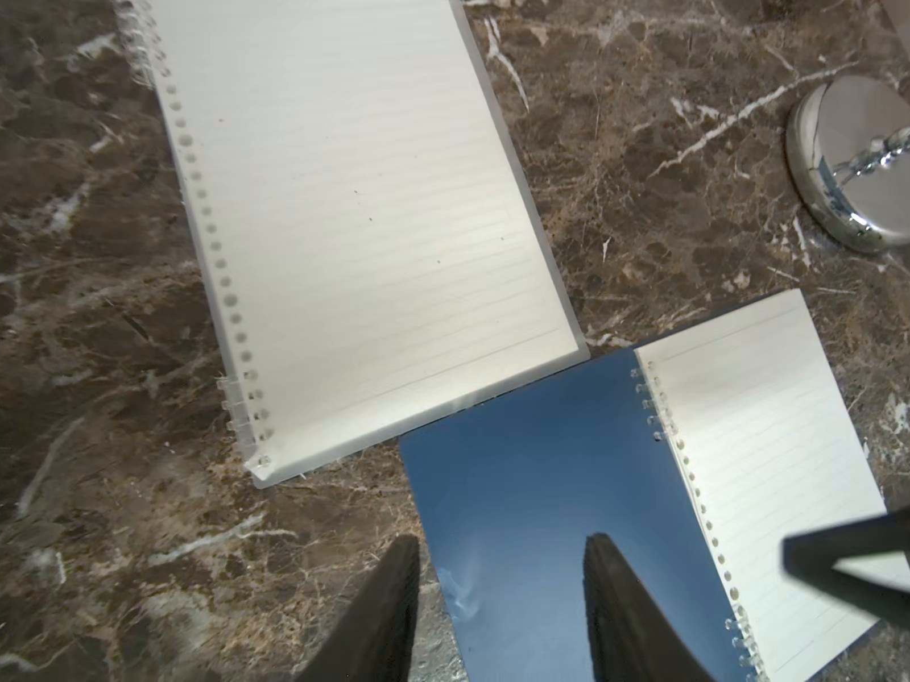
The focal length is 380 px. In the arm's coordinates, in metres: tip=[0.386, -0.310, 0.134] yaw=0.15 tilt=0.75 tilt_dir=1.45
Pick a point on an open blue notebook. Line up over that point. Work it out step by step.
Open blue notebook: pixel (537, 472)
Going straight down, the gripper lands at: (447, 495)
Offset right in the picture ≈ 0.050 m
Offset up in the picture ≈ 0.011 m
Picture right, in the arm's axes = (cos(yaw), sin(yaw)) = (cos(0.15), sin(0.15)) = (0.989, 0.149)
Picture up, in the arm's axes = (-sin(yaw), cos(yaw)) = (-0.149, 0.989)
Move = offset right · picture right + offset up · picture up = 0.050 · (0.989, 0.149) + 0.011 · (-0.149, 0.989) = (0.048, 0.018) m
Target = tip + move = (0.386, -0.310) + (0.048, 0.018) = (0.434, -0.292) m
Distance to move = √(0.048² + 0.018²) = 0.051 m
Already lined up (within 0.02 m)? 0.051 ≥ 0.02, so no
